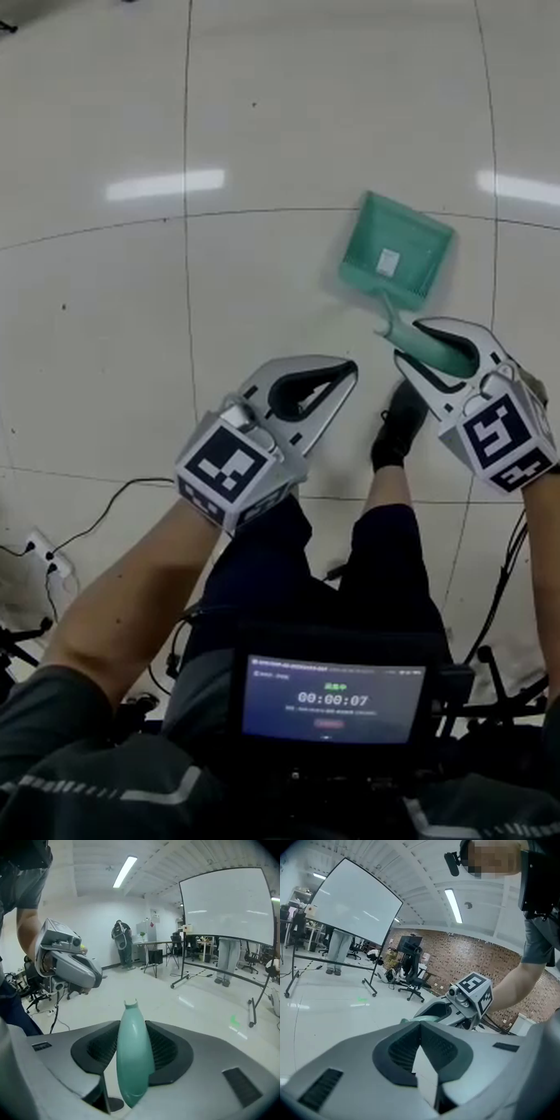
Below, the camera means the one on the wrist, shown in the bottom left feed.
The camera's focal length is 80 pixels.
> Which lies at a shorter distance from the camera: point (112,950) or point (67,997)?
point (67,997)
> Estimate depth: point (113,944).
11.9ft
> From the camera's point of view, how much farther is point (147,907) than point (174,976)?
4.7ft
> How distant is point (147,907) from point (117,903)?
5.5ft
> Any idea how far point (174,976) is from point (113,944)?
10.0ft
